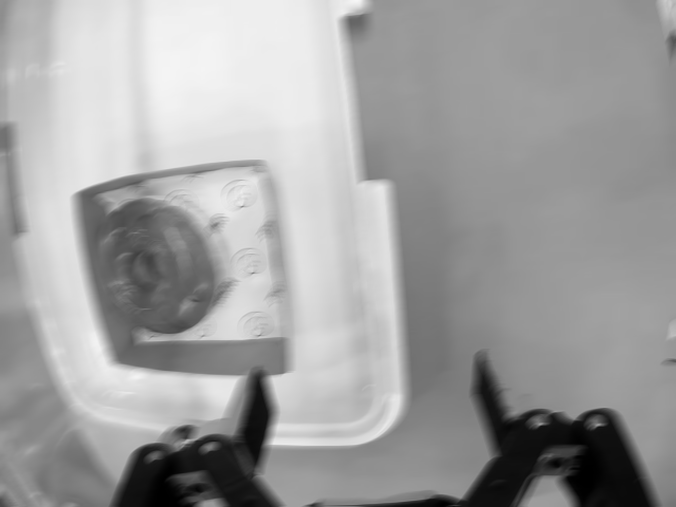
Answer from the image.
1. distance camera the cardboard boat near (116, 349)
Looks like 9.5 inches.
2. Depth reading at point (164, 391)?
About 10.2 inches from the camera.
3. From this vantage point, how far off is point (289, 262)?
About 9.4 inches from the camera.
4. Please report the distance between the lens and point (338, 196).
Approximately 8.9 inches.
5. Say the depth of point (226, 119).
Its depth is about 8.5 inches.
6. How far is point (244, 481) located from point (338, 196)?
approx 6.9 inches
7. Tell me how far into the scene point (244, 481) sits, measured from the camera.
The camera is 3.2 inches from point (244, 481).
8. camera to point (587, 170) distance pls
It's 9.3 inches away.
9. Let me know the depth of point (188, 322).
It's 8.9 inches away.
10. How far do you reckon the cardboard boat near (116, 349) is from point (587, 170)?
Roughly 14.5 inches in a straight line.
